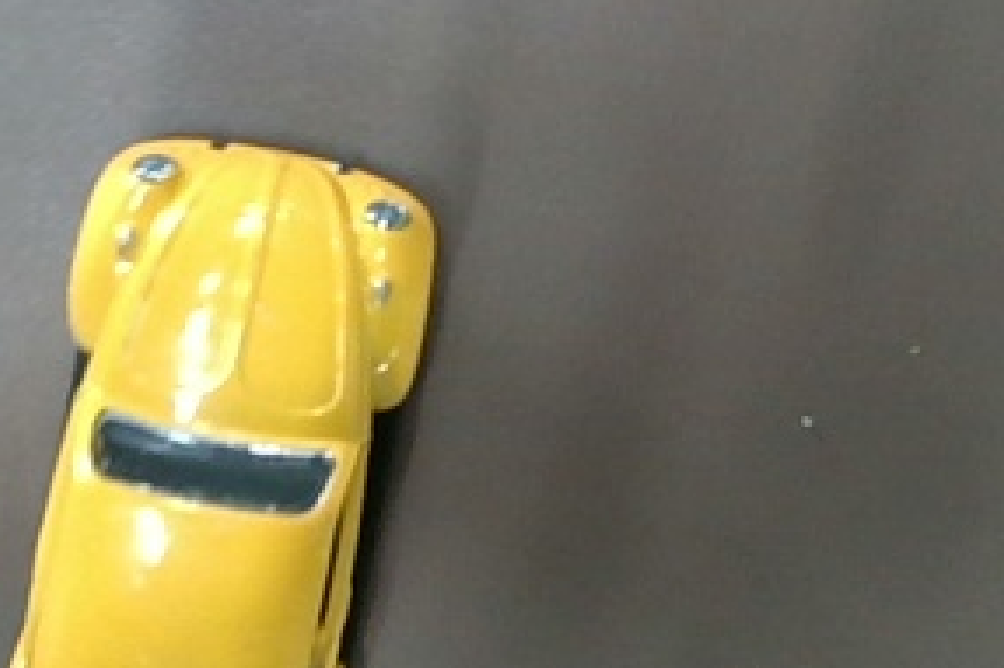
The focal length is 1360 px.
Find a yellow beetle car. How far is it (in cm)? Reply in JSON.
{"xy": [253, 285], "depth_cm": 17.3}
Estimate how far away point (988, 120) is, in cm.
19.6
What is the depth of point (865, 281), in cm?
19.8
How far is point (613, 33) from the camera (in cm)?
19.4
